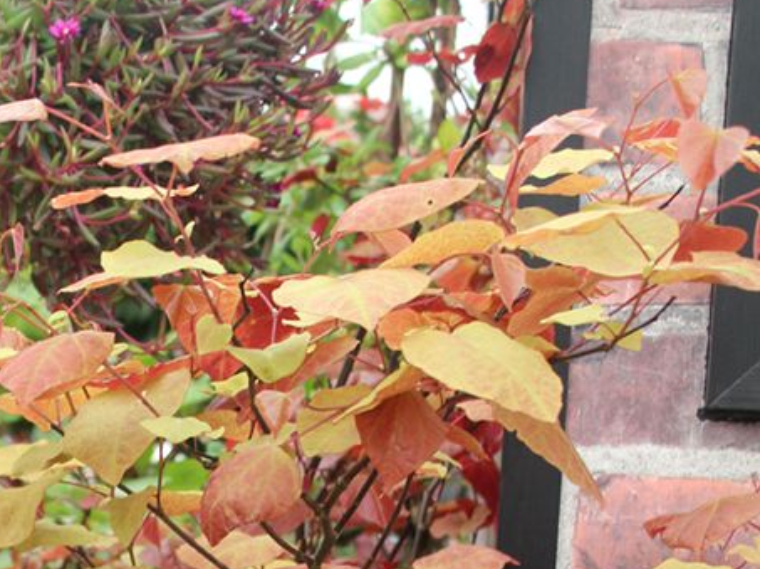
The orange leaf at pixel (187, 151) — real length, in inches?
about 3.1 in

How big is the yellow leaf at pixel (603, 239) along its longest side, in inches?
about 3.3 in

